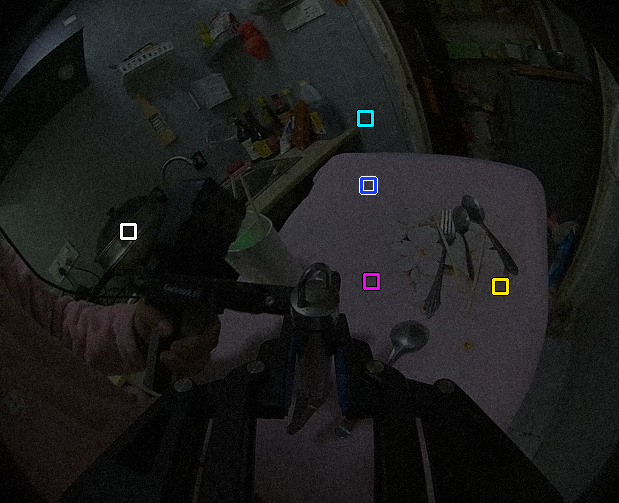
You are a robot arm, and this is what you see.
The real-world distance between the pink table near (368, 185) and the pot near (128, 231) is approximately 0.651 meters.
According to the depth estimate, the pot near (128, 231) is 0.530 meters from the camera.
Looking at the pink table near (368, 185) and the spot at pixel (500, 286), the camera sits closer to the spot at pixel (500, 286).
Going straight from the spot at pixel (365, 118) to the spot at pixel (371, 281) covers 0.704 meters.
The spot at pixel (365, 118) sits 0.742 meters from the camera.
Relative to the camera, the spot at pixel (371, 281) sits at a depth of 0.320 meters.
